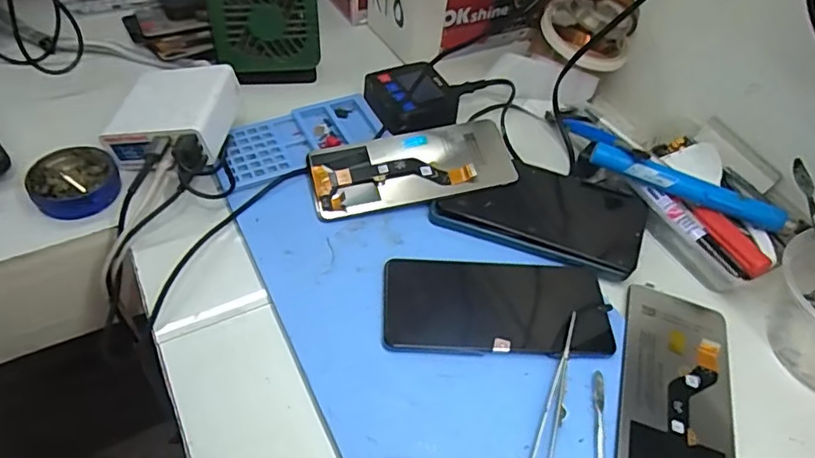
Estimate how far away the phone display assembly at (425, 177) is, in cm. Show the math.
Opposite edges: (311, 187), (508, 149)
Real span: about 16.5 cm
Span in the image = sqrt((508 - 311)^2 + (187 - 149)^2) = 201 px
Focal length: about 560 px
Distance from the camera = focal length * real span / span in the image = 560 * 16.5 / 201 = 46.0 cm
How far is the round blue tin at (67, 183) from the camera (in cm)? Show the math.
Opposite edges: (24, 184), (122, 184)
Real span: about 7.5 cm
Span in the image = 122 - 24 = 98 px
Distance from the camera = focal length * real span / span in the image = 560 * 7.5 / 98 = 42.9 cm
